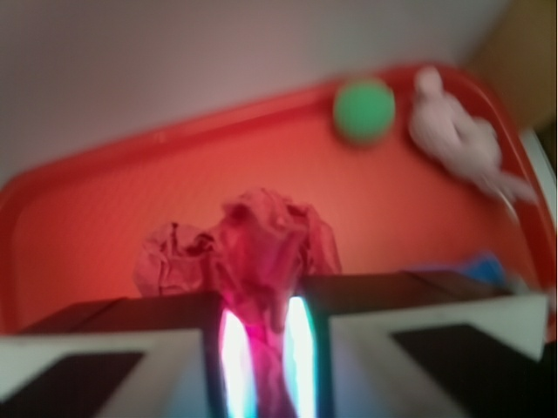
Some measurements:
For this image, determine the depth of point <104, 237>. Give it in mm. 213 millimetres
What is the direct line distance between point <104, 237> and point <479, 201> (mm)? 282 millimetres
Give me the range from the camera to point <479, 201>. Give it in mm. 205 millimetres
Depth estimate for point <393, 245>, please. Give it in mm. 202 millimetres
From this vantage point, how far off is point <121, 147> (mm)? 222 millimetres
